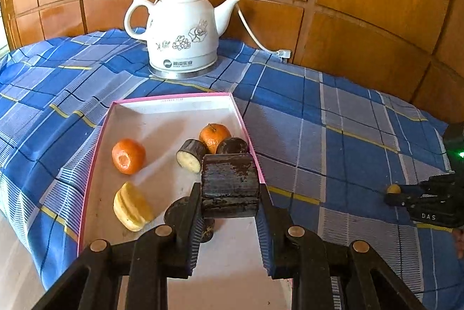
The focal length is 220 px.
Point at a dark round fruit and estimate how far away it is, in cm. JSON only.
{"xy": [234, 145], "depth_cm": 24.0}
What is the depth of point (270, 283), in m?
0.166
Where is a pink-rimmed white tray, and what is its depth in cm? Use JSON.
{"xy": [229, 293], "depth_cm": 15.8}
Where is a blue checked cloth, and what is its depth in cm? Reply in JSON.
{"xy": [331, 141], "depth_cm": 32.4}
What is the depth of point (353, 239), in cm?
20.3
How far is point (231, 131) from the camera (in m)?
0.307
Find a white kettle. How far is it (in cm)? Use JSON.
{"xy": [184, 30], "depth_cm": 35.0}
